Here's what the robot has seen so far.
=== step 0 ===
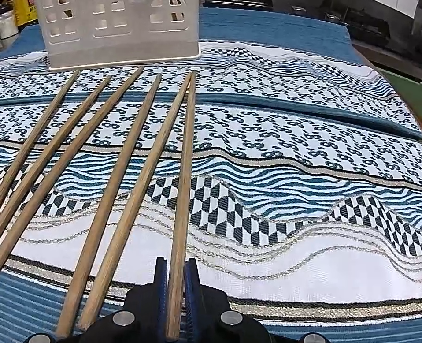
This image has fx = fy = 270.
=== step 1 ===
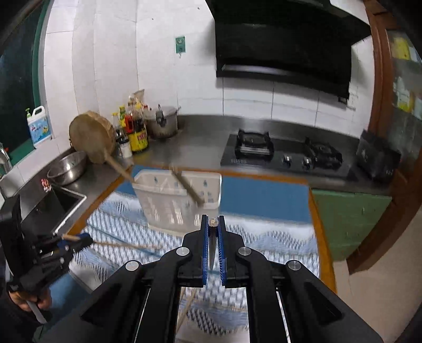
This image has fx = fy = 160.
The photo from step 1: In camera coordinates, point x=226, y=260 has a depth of 7.5 cm.
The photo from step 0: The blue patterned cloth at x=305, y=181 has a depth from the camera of 17.4 cm.
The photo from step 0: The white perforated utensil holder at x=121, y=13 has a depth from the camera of 24.6 cm.
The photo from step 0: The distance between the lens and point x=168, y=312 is 11.1 cm.
